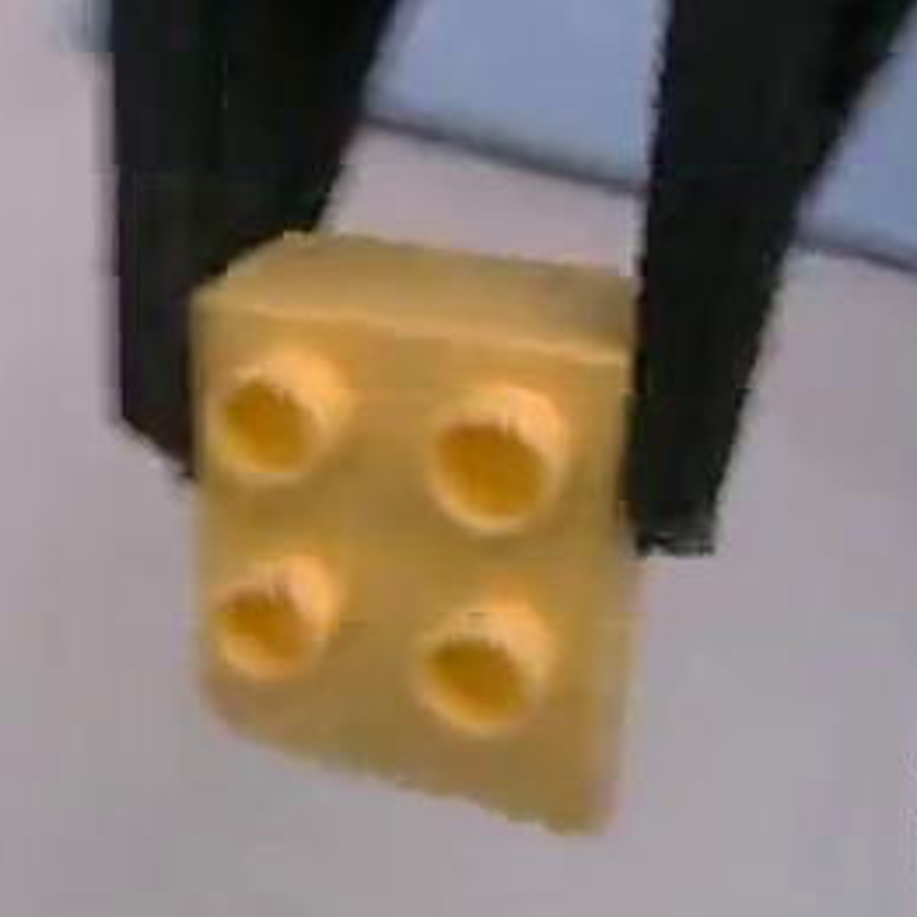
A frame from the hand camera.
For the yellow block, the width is 31 mm.
